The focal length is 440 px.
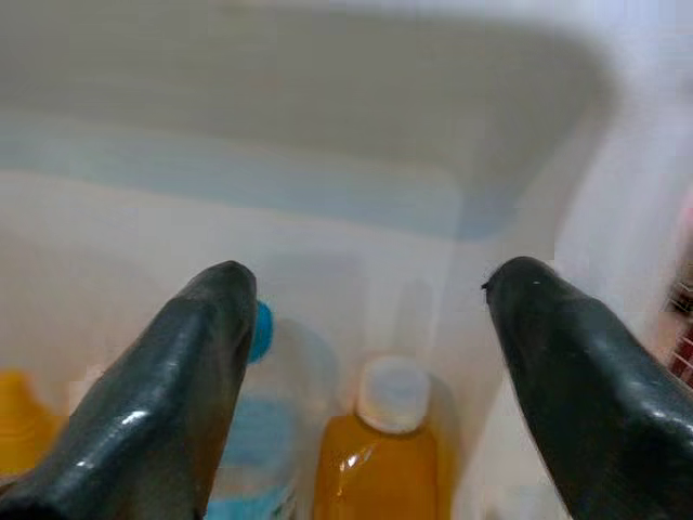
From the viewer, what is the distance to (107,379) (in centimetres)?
6.1

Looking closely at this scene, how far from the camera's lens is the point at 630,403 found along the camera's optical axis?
0.06 meters

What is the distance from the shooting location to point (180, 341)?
64mm

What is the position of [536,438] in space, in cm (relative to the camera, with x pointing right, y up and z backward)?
(3.3, -3.2, -7.6)

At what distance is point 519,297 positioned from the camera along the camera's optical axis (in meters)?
0.09

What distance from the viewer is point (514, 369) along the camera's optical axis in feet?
0.28

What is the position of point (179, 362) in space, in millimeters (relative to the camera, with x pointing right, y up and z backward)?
(-23, -15, -62)

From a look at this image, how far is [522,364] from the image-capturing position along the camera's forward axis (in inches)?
3.22

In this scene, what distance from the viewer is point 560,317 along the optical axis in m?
0.07

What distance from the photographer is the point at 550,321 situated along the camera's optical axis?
0.240ft

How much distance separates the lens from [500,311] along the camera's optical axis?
92 mm

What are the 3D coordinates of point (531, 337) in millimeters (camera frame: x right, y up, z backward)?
(33, -15, -79)

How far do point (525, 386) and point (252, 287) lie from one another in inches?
2.31

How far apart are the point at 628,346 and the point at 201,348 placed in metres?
0.06
